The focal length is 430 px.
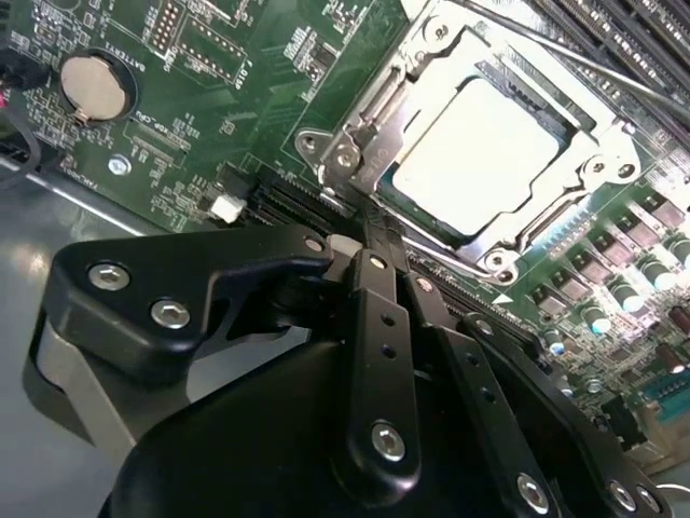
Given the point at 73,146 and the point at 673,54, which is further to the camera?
the point at 73,146

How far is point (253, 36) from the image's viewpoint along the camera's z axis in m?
0.129

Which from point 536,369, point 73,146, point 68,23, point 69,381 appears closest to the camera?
point 69,381

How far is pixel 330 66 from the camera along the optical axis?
132 mm

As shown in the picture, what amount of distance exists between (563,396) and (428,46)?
10.0cm

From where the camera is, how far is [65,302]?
0.065 metres

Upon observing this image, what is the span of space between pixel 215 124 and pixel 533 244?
0.121 m

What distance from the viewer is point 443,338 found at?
9.8 centimetres

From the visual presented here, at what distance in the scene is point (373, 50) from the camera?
5.08 inches

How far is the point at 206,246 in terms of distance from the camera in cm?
9.0

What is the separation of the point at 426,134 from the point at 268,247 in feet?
0.217

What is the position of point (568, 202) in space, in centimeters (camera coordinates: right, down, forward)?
(7.9, -1.9, 14.8)

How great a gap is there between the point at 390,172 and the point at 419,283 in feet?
0.136

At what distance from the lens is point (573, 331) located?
18.8 centimetres

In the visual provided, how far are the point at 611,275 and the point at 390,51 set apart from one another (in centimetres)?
12.4

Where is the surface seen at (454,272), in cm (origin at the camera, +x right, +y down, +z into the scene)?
(4.5, 0.6, 17.3)

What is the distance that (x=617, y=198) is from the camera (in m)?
0.152

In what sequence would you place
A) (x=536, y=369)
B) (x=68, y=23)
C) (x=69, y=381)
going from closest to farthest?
(x=69, y=381) < (x=536, y=369) < (x=68, y=23)

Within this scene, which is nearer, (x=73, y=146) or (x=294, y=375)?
(x=294, y=375)

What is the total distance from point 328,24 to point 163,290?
0.095 m

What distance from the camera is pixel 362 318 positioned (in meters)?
0.088

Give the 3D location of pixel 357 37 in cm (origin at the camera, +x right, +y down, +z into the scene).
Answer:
(0.4, -6.6, 12.7)

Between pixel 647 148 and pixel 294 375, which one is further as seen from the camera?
pixel 647 148
